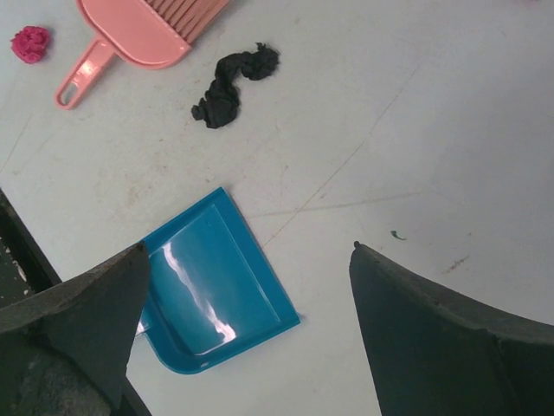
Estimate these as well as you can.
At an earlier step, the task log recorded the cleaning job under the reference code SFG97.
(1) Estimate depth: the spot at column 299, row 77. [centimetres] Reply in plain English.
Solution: About 32.2 centimeters from the camera.
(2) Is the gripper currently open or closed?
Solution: It is open.
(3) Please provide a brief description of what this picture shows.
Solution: The picture shows two dark gripper fingers above a pale, scuffed surface holding a blue dustpan, a pink hand brush, and crumpled black and pink pieces of material.
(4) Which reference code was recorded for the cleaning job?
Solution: SFG97
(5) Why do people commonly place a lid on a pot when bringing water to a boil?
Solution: A lid traps heat, which helps the water boil sooner.
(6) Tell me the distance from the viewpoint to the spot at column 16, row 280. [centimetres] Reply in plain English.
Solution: Estimated at 34.1 centimeters.
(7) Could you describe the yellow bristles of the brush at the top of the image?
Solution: The bristles of the brush are pink, not yellow.
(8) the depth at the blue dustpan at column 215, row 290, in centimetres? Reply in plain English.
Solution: The blue dustpan at column 215, row 290 sits about 31.0 centimeters away.
